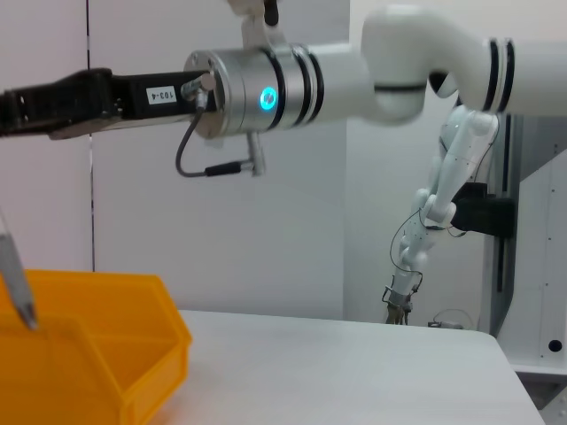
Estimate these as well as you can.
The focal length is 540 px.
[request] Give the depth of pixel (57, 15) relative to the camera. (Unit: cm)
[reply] Depth: 77.1 centimeters.
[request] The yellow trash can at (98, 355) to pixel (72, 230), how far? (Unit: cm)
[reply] Around 47.6 centimeters.
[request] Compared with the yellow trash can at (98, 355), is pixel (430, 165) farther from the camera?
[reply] yes
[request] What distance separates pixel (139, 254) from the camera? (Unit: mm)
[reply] Approximately 862 millimeters.
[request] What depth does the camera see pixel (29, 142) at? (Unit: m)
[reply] Roughly 0.712 meters from the viewpoint.
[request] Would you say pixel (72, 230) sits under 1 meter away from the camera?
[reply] yes
